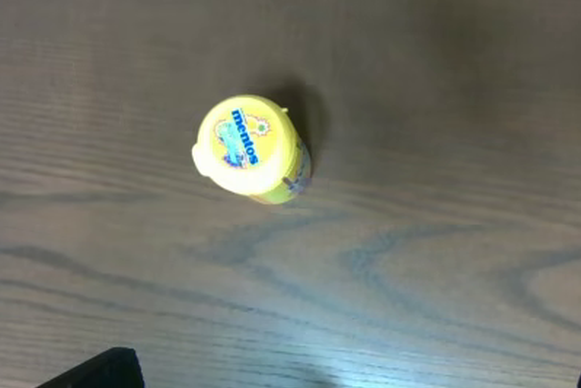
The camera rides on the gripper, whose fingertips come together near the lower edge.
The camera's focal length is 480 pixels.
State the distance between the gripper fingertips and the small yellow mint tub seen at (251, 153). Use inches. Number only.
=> 7.3
